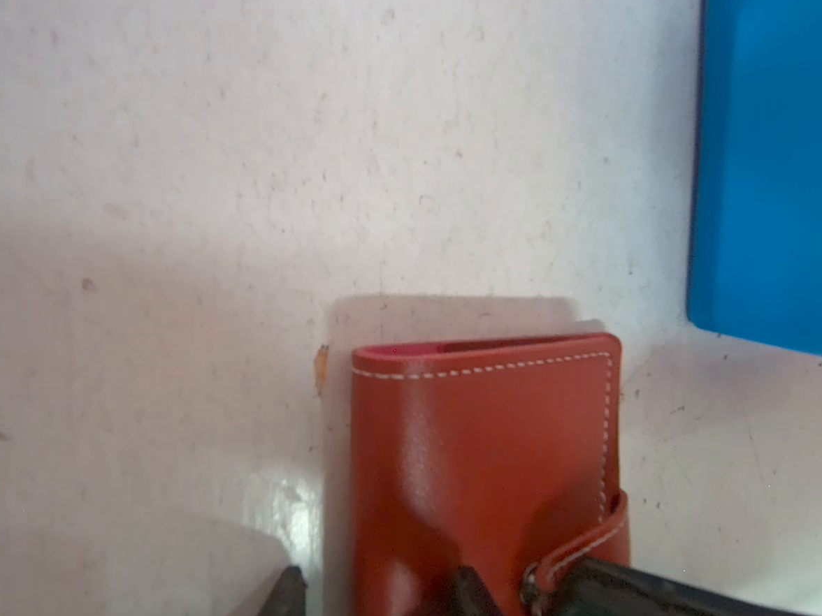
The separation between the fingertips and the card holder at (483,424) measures 4.0 centimeters.
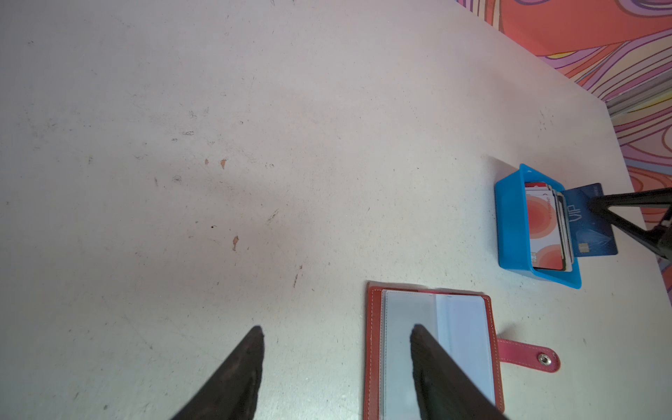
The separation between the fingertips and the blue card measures 36.1 centimeters.
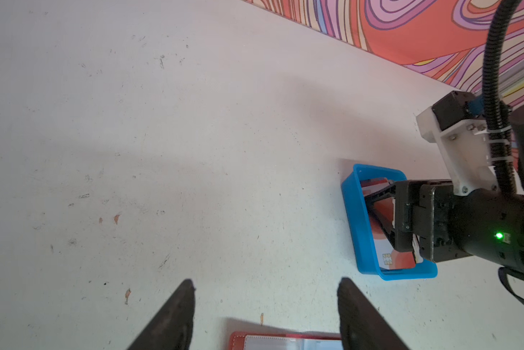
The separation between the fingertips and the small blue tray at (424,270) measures 27.7 centimeters.
